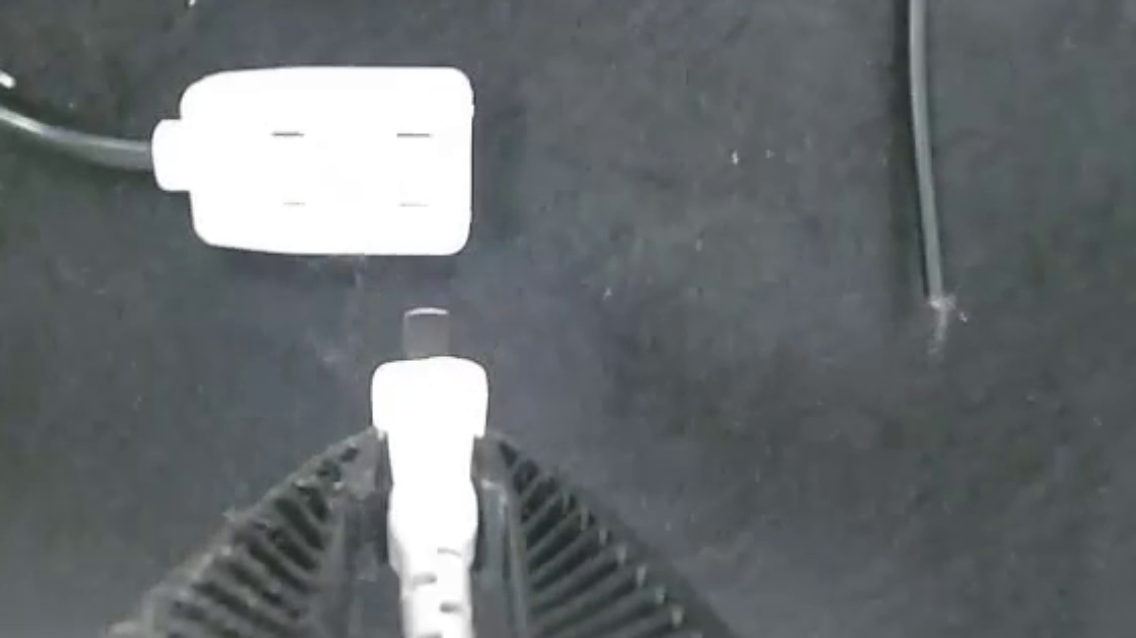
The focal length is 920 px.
For my lab report, what is the width of the white outlet socket? Roughly is fine.
Looks like 33 millimeters.
The white outlet socket near (331, 161) and the white two-prong plug near (430, 442): distance? Roughly is fine.
61 millimeters or so.
Report the depth value at the white two-prong plug. Roughly is fine.
Around 125 millimeters.
